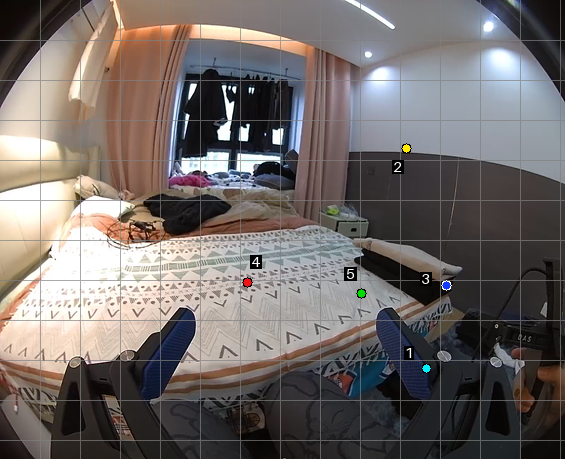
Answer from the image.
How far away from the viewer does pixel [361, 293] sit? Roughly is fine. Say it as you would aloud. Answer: sixty-seven centimetres
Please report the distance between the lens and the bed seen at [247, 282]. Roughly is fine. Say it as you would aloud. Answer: sixty-nine centimetres
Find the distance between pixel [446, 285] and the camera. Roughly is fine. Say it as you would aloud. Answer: sixty-six centimetres
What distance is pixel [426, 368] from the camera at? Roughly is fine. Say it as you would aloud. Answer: six centimetres
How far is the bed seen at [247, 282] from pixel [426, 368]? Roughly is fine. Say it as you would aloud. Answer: sixty-five centimetres
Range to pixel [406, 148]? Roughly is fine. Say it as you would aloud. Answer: one hundred fifty-seven centimetres
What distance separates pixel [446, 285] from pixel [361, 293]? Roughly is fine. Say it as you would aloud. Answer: thirty-eight centimetres
